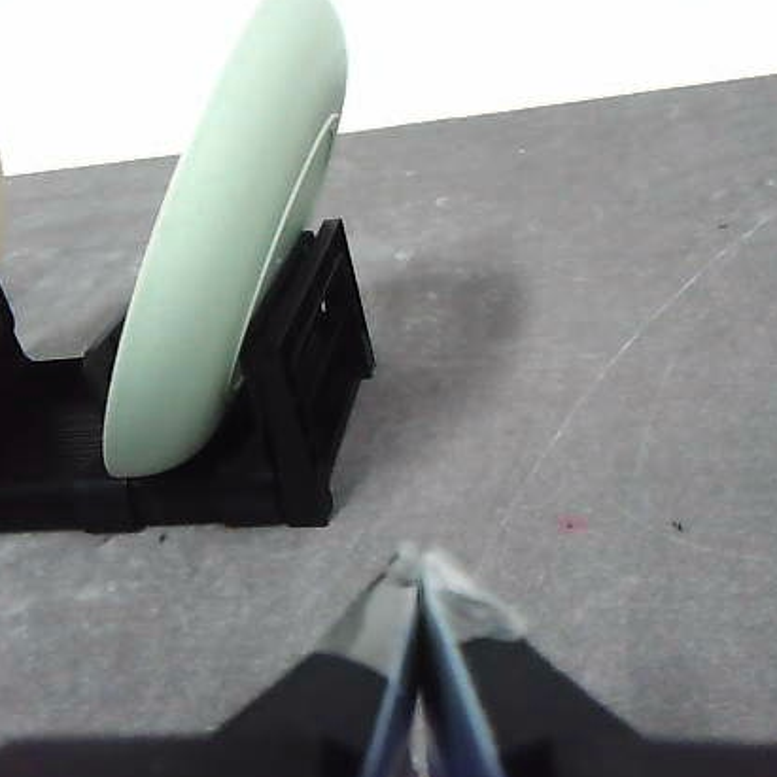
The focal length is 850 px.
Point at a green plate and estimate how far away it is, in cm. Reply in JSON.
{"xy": [252, 165], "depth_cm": 24.2}
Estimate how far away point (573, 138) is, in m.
0.642
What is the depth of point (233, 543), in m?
0.328
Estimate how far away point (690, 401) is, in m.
0.353
